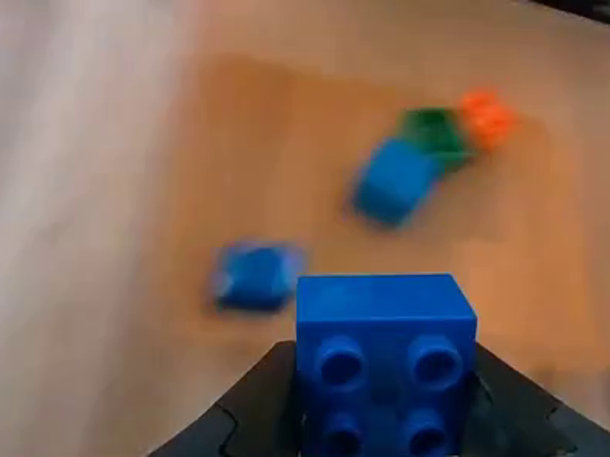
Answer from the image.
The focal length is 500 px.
[request] To blur out the small blue block near <402, 172> for privacy, which half of the image can stay sharp, right or left?
[reply] Left
[request] If the robot was trying to centre the small blue block near <402, 172>, did its aim overshoot to the left?
[reply] Yes
